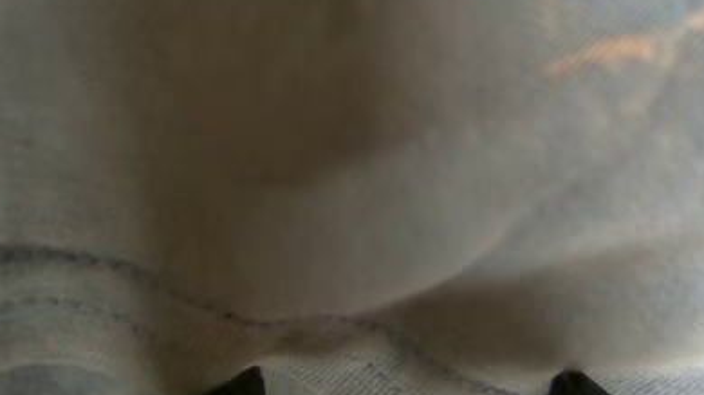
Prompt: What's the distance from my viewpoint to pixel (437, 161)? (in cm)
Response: about 8.6 cm

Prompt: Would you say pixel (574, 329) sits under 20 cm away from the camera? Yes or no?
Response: yes

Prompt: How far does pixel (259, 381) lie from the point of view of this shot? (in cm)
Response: about 9.9 cm

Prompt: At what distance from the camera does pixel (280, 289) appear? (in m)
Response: about 0.097 m

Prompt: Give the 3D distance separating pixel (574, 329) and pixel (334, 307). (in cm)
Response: about 3.9 cm

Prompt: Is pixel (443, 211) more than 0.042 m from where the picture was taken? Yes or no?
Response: yes

